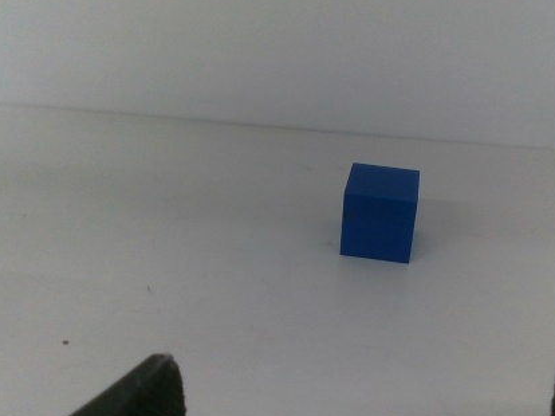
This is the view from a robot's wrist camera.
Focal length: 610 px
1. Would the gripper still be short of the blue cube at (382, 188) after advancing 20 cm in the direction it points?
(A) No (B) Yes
(B)
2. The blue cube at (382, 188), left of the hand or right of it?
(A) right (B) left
(A)
